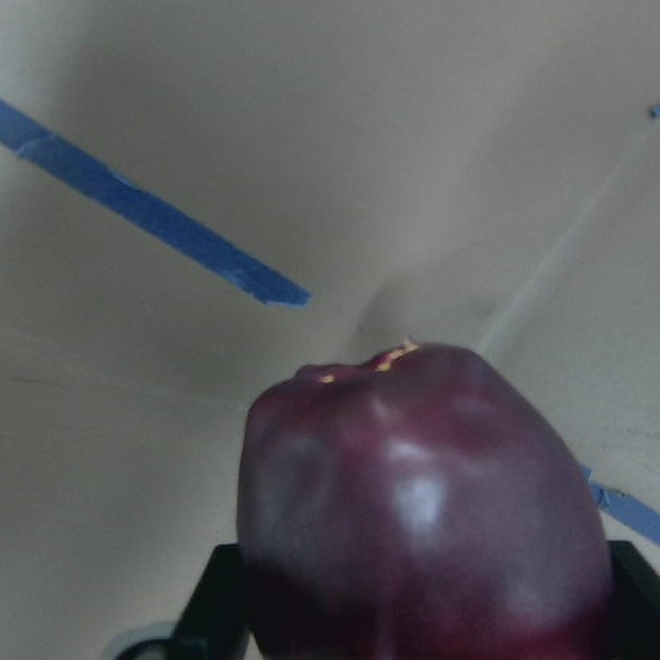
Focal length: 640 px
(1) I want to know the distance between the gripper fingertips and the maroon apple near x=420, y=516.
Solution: 25 millimetres.
